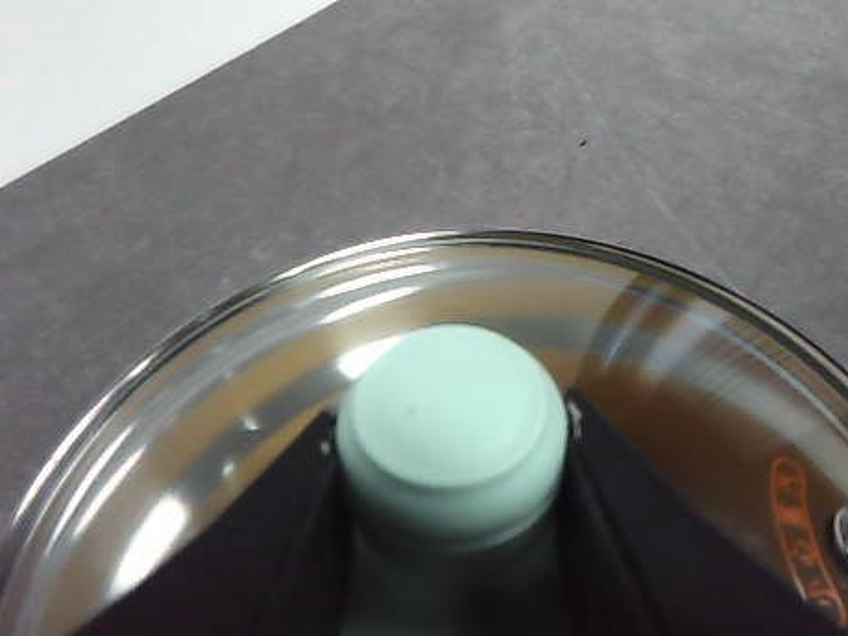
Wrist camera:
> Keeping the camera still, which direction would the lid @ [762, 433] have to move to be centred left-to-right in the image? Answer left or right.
left
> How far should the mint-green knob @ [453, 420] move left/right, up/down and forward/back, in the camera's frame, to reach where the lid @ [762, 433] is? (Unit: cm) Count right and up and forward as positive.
5.6, -1.3, 4.8
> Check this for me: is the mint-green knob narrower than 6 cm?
yes
